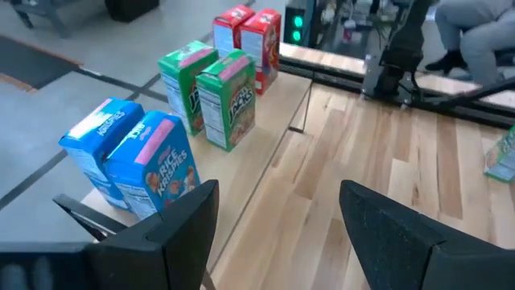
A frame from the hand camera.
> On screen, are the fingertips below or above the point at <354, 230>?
The fingertips appear above the point at <354, 230> in the image.
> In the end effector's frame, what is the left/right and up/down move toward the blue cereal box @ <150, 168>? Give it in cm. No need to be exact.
To line the gripper up with the blue cereal box @ <150, 168> in its own frame, it should move 11 cm to the left and 4 cm down.
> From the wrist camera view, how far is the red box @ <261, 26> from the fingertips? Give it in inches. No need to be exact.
About 14 in from the red box @ <261, 26>.
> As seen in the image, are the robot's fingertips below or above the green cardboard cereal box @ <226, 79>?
The robot's fingertips appear below the green cardboard cereal box @ <226, 79> in the image.
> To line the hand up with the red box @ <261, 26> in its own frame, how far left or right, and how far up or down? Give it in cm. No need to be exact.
To line the gripper up with the red box @ <261, 26> in its own frame, it should move 1 cm to the left and 9 cm up.
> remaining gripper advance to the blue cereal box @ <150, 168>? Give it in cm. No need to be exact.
11 cm more.
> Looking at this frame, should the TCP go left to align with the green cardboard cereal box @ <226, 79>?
yes
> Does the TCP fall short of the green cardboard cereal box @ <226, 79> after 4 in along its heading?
yes
